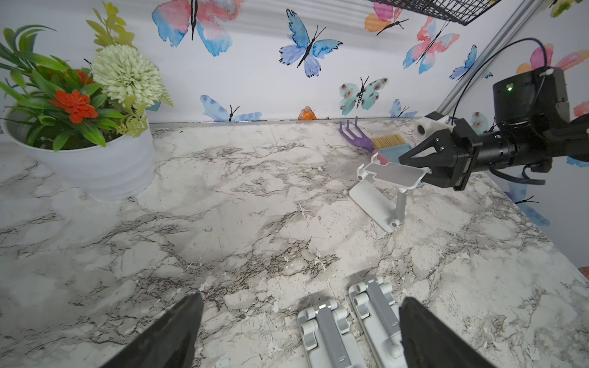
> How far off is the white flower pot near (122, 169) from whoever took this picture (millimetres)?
270 mm
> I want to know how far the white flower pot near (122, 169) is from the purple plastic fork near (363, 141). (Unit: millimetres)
491 mm
